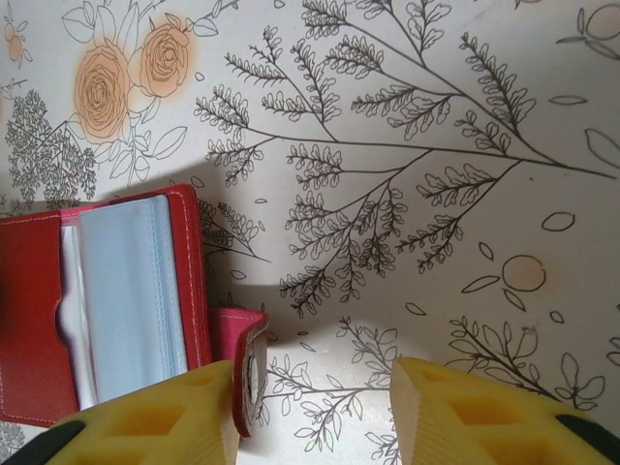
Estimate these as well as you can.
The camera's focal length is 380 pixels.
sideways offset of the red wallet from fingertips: 13.1cm to the left
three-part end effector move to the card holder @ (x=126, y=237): 6.3cm to the left, 1.7cm up, 4.5cm forward
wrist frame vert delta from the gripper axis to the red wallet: 6.9cm down
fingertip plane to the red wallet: 6.1cm
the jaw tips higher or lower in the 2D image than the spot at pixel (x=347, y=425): higher
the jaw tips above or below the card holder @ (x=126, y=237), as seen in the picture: below
